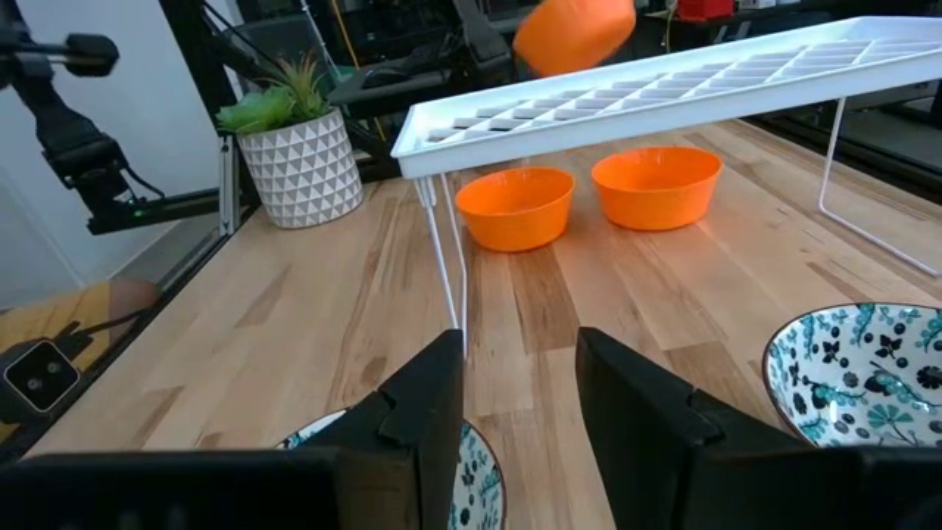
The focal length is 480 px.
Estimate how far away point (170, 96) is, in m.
2.759
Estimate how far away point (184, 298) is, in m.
0.506
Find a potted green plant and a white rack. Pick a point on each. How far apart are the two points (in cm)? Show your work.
Potted green plant: at (286, 124), depth ≈ 59.1 cm
White rack: at (527, 125), depth ≈ 26.9 cm
Offset in the image plane ≈ 28.6 cm
Depth offset = 59.1 - 26.9 = 32.2 cm
Straight-line distance = √(offset in the image plane² + depth offset²) = √(28.6² + 32.2²) = 43.1 cm
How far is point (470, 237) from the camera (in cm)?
50.8
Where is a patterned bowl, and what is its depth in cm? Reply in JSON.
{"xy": [851, 361], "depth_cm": 23.3}
